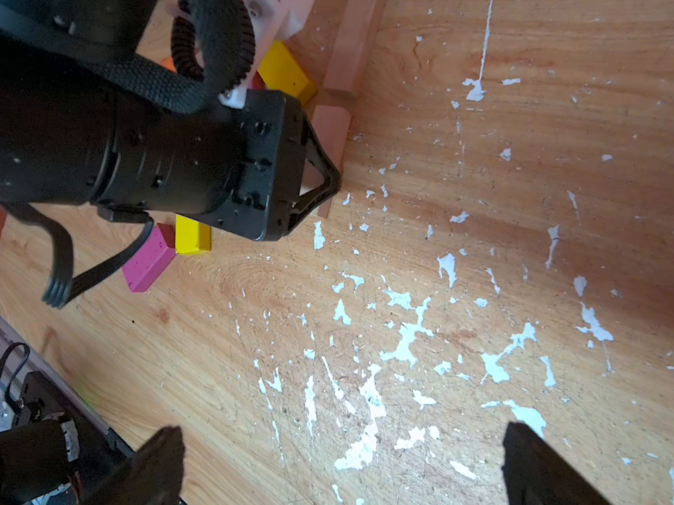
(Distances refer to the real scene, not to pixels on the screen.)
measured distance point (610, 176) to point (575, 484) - 18 cm
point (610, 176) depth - 19 cm
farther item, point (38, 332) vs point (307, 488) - point (38, 332)
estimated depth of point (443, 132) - 24 cm
